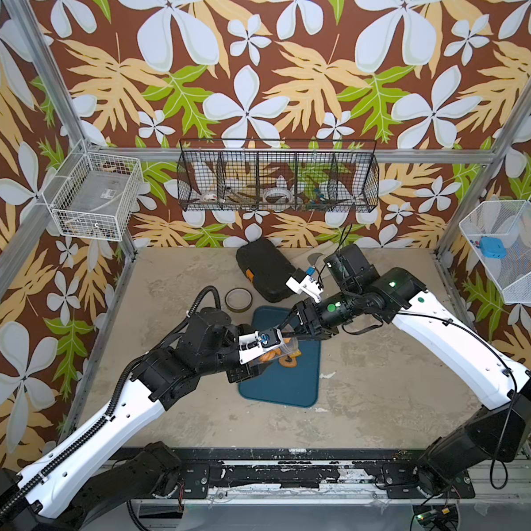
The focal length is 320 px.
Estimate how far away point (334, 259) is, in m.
0.582
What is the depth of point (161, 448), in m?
0.686
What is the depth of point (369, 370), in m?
0.939
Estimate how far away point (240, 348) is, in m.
0.593
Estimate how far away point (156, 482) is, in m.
0.626
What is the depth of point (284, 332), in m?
0.629
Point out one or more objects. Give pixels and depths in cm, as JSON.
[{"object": "black base rail", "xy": [196, 473], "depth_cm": 76.4}, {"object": "blue object in basket", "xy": [490, 247], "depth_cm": 87.7}]
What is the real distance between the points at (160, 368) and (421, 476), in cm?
57.8
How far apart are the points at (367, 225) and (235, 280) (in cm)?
52.3
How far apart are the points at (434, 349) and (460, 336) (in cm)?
4.1
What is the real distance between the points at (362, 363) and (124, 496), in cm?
66.6
